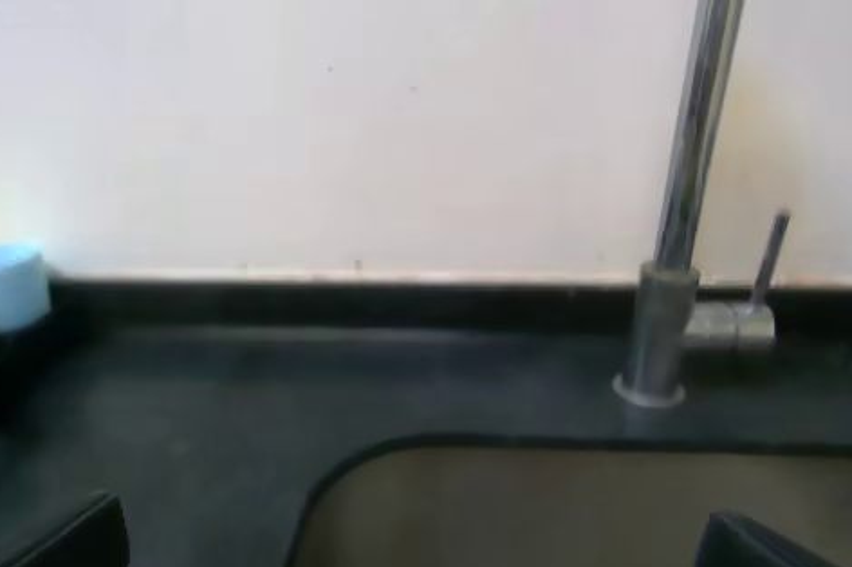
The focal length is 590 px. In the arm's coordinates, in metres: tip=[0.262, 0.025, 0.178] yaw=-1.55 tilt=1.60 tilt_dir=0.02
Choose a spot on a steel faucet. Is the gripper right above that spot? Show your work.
Steel faucet: pixel (683, 199)
Going straight down, the gripper lands: below the image
Gap right in the image ~ 0.153 m
Gap up in the image ~ 0.281 m
Image right, in the arm's axes = (cos(yaw), sin(yaw)) = (cos(-1.55), sin(-1.55)) = (0.021, -1.000)
Image up, in the arm's axes = (-sin(yaw), cos(yaw)) = (1.000, 0.021)
Move = gap right * image right + gap up * image up = 0.153 * (0.021, -1.000) + 0.281 * (1.000, 0.021) = (0.284, -0.147) m
Target = tip + move = (0.262, 0.025) + (0.284, -0.147) = (0.546, -0.122) m
Length of the move = sqrt(0.284**2 + (-0.147)**2) = 0.320 m
Lined up (within 0.02 m)? 0.320 >= 0.02, so no
